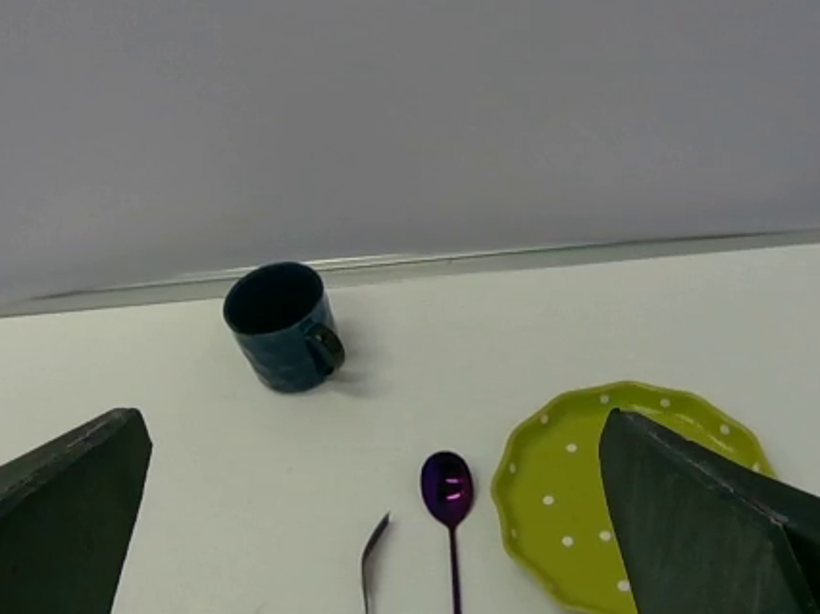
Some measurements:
Which direction, right or left, would the purple spoon at (453,613) travel in this view if relocated to the gripper's other side? Answer: left
Without any mirroring error, which side of the gripper does the purple spoon at (453,613) show up on in the camera image, left or right? Answer: right
